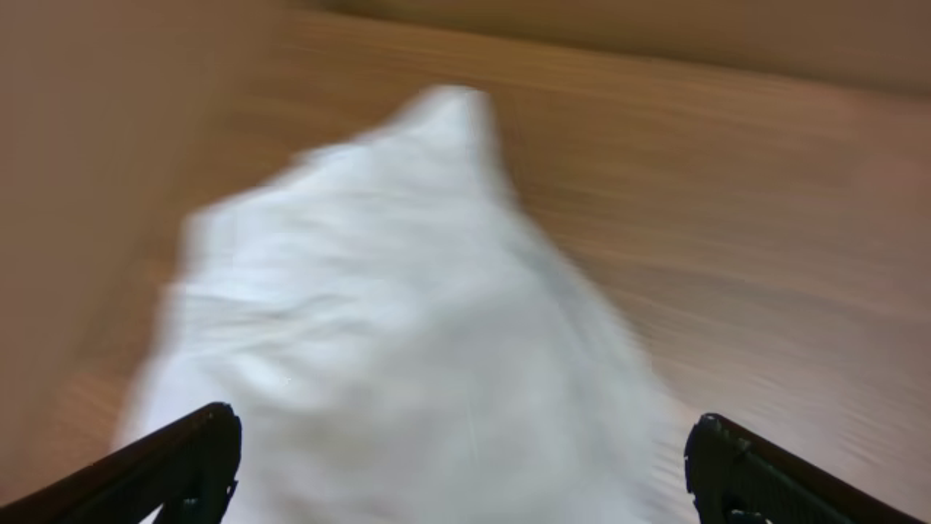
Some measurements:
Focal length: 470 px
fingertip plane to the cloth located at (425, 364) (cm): 18.1
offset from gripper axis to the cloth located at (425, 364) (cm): left by 2.7, down by 12.6
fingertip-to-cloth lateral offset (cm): left by 2.7
